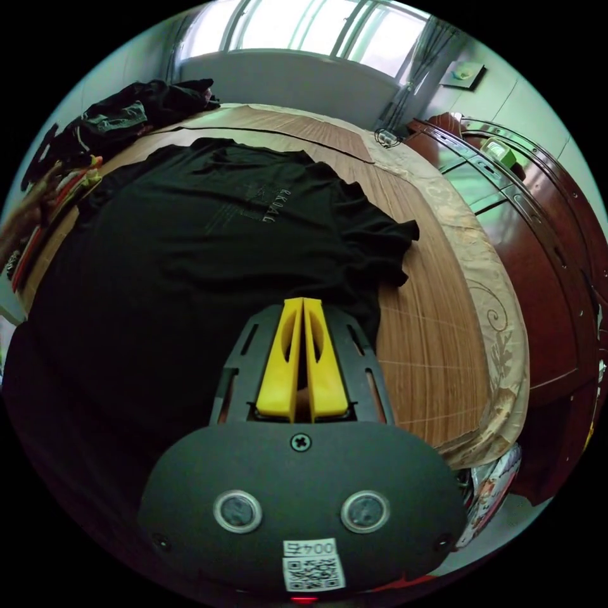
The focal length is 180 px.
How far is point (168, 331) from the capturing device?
0.448 feet

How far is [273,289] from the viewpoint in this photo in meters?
0.184

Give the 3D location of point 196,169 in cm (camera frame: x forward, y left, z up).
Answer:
(25.2, 22.6, 28.4)

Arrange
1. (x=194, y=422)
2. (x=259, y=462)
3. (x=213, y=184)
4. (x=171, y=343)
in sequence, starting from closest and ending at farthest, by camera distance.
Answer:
(x=259, y=462) → (x=194, y=422) → (x=171, y=343) → (x=213, y=184)

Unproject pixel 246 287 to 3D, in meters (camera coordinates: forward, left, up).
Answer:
(0.176, 0.062, 0.022)

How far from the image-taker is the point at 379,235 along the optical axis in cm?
25.9

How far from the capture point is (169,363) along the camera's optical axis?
12.6 centimetres

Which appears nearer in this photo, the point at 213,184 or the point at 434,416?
the point at 434,416

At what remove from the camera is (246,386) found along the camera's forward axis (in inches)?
2.54

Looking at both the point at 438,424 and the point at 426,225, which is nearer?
the point at 438,424

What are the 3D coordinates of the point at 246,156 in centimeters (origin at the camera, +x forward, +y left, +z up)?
(30.6, 13.8, 35.2)

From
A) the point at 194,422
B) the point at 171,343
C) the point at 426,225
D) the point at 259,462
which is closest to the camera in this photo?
the point at 259,462

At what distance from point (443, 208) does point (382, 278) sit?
52.4 cm

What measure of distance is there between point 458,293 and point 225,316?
414 millimetres

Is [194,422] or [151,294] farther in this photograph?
[151,294]

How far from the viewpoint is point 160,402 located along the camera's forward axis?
10.9 centimetres

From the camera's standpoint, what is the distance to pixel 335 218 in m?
0.260

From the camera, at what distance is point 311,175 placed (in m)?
0.320

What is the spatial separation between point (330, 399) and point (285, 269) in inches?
6.33

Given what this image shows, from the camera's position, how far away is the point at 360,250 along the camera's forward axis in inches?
9.64

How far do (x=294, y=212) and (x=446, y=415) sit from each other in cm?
36.6

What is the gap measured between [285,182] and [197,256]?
223 millimetres

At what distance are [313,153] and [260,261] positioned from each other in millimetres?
451
